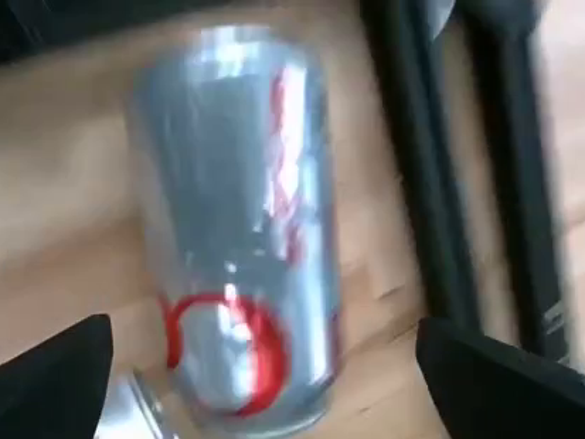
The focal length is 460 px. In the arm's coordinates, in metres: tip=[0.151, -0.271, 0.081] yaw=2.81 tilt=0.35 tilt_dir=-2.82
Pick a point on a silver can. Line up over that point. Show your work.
Silver can: pixel (238, 234)
Spot straight below the gripper: (231, 294)
Error right in the picture ~ 0.003 m
Error up in the picture ~ 0.020 m
Picture right, in the arm's axes = (cos(yaw), sin(yaw)) = (cos(2.81), sin(2.81)) = (-0.946, 0.326)
Picture up, in the arm's axes = (-sin(yaw), cos(yaw)) = (-0.326, -0.946)
Move = error right * picture right + error up * picture up = 0.003 * (-0.946, 0.326) + 0.020 * (-0.326, -0.946) = (-0.009, -0.018) m
Target = tip + move = (0.151, -0.271) + (-0.009, -0.018) = (0.142, -0.289) m
Length of the move = sqrt((-0.009)**2 + (-0.018)**2) = 0.02012 m
Lined up to begin with (within 0.02 m)? 0.02012 >= 0.02, so no
